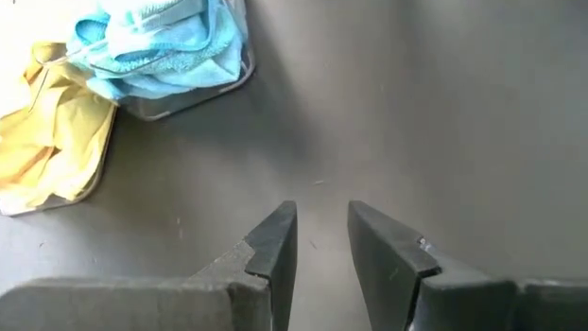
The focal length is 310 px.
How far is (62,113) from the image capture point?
30.0cm

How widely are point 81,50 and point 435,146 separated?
288 millimetres

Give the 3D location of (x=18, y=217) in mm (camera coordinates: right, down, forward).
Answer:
(-310, 58, 342)

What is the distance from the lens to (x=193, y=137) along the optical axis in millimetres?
307

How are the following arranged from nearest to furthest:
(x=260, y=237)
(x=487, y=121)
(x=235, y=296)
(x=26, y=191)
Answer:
1. (x=235, y=296)
2. (x=260, y=237)
3. (x=487, y=121)
4. (x=26, y=191)

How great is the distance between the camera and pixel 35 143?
0.290 m

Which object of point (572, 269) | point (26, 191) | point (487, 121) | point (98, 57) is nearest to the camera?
point (572, 269)

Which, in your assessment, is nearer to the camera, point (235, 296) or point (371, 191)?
point (235, 296)

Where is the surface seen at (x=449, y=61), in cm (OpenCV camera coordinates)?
(12.8, -8.5, 25.0)

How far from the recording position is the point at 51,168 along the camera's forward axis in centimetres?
31.3

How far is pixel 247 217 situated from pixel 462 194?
160mm

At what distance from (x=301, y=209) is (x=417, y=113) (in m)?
0.118

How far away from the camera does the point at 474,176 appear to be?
0.679 feet

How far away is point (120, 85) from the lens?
28.8 cm

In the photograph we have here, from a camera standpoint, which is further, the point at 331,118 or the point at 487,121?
the point at 331,118

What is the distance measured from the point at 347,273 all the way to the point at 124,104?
27.9 cm

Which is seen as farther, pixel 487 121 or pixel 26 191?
pixel 26 191

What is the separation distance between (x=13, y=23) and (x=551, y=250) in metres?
0.439

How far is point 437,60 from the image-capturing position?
25.4 cm

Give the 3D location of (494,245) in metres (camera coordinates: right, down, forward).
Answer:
(0.124, 0.049, 0.186)

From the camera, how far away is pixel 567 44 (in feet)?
0.735

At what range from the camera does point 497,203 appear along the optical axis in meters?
0.195

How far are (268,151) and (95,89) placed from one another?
174 mm
